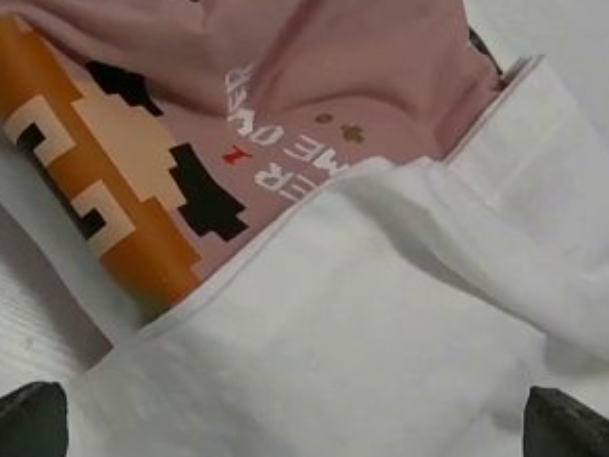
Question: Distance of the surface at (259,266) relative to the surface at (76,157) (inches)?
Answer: 2.8 in

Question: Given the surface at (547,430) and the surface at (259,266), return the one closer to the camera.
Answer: The surface at (547,430)

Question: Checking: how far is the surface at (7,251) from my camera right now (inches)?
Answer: 13.8 in

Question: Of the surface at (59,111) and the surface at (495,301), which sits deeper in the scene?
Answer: The surface at (495,301)

